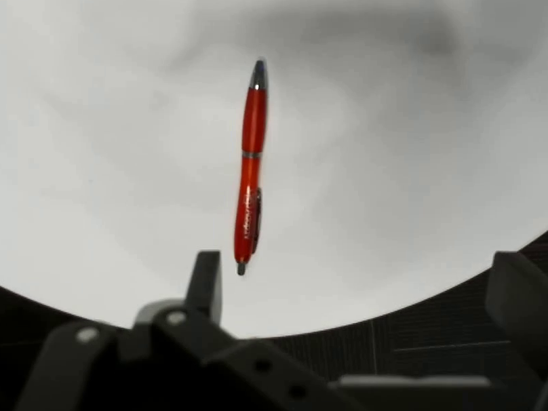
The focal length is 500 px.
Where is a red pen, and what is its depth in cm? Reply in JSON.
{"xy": [248, 213], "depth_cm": 31.3}
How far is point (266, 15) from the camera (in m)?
0.277
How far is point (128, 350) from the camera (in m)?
0.112
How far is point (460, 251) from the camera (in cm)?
32.7
